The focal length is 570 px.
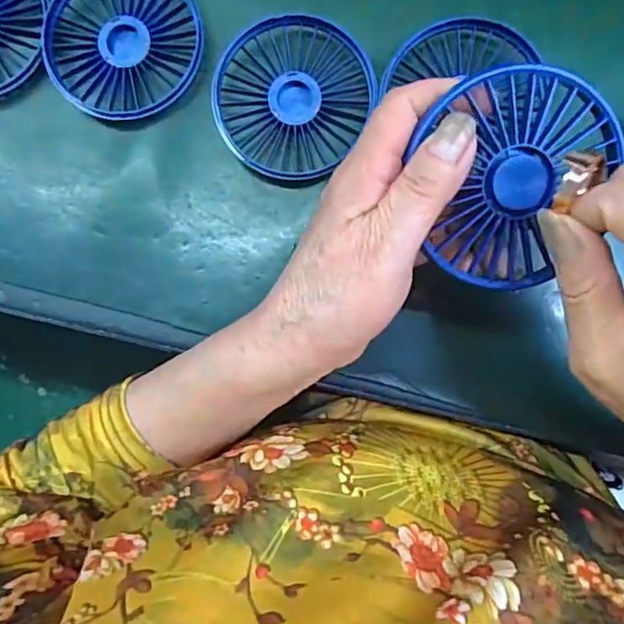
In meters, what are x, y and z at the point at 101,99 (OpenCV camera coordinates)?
(-0.118, -0.120, 0.308)

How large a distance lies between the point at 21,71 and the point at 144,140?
84 mm

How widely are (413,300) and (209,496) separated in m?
0.16

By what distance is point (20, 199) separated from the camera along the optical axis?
0.32 meters

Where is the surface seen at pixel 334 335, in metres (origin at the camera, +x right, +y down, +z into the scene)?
(0.008, 0.009, 0.217)

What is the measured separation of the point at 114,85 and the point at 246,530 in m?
0.25

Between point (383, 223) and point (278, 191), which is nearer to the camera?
point (383, 223)

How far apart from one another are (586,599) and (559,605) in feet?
0.04

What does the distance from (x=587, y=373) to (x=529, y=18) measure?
0.22 m

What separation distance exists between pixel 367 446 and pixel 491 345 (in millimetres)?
107

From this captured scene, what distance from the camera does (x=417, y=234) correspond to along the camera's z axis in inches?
8.34

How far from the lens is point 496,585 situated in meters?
0.20

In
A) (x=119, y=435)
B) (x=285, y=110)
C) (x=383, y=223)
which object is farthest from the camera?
(x=285, y=110)

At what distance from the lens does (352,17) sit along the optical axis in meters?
0.33

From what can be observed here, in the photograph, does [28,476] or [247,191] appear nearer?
[28,476]

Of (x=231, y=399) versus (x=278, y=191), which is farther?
(x=278, y=191)

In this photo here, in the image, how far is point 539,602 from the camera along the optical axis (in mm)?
210

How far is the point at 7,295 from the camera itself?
318 millimetres

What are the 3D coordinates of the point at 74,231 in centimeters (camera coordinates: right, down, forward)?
(-13.8, -4.7, 31.9)

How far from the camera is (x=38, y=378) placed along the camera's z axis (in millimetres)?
1013

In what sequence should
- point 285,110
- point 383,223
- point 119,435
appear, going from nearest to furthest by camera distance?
point 383,223
point 119,435
point 285,110

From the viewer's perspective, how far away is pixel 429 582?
0.694ft

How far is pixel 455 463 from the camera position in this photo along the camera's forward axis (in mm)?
269
